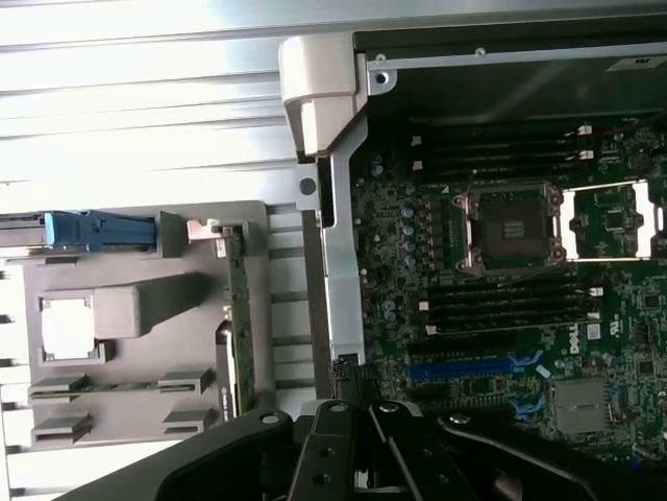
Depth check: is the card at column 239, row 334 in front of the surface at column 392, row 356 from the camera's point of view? Yes.
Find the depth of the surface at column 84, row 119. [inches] Around 14.4 in.
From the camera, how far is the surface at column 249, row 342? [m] Around 0.337 m.
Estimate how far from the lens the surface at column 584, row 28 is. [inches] Around 8.0 in.
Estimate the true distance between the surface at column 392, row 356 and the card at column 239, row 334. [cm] Around 13.6 cm.
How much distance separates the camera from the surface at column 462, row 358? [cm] Around 35.6 cm.
